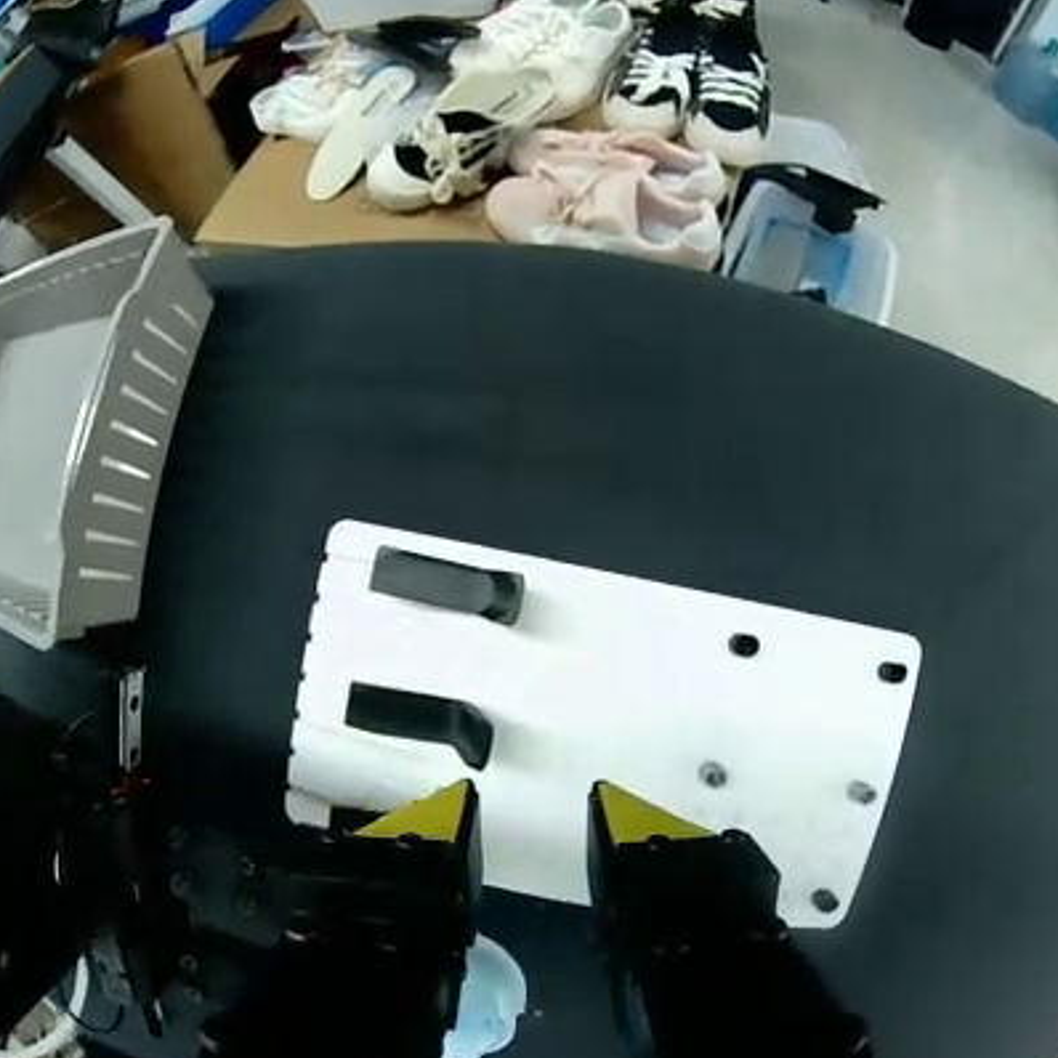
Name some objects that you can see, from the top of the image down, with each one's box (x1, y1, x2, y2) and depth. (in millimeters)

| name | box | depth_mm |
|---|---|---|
| white sneaker | [367, 72, 556, 213] | 479 |
| pink sneaker | [508, 130, 728, 205] | 468 |
| cardboard box | [197, 138, 497, 247] | 574 |
| pink sneaker | [486, 162, 723, 271] | 440 |
| white plastic bin | [720, 183, 899, 327] | 858 |
| white board | [287, 521, 922, 928] | 234 |

